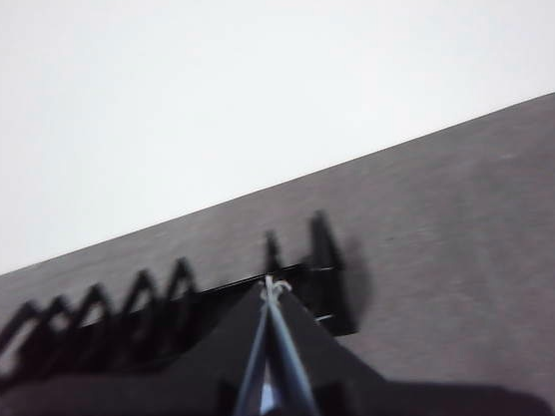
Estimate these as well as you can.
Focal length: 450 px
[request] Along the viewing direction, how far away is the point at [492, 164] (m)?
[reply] 0.608 metres
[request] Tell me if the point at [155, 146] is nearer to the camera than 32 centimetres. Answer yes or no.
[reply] No
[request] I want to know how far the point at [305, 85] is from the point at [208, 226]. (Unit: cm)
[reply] 28.6 centimetres
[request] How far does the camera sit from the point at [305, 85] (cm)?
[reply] 72.8 centimetres
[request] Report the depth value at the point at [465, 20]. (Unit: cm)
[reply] 67.7 centimetres
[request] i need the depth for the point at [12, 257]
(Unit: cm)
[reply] 89.6 centimetres
